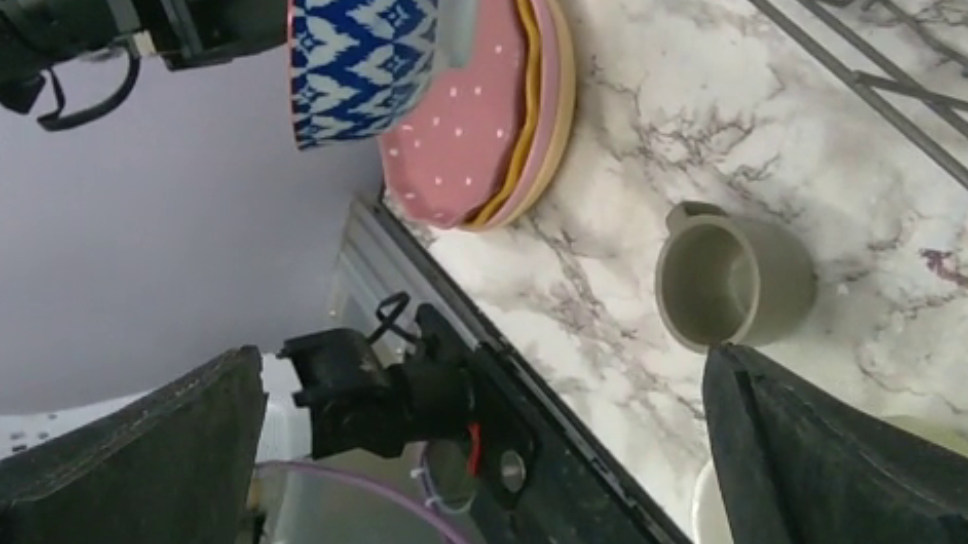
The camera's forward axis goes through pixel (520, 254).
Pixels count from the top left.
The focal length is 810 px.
Query: Express the grey-beige mug's location in a fingertip-centered frame whose axes match the camera (x forward, y left, z up). Units: centimeters.
Result: 27.9, -12.0, 0.7
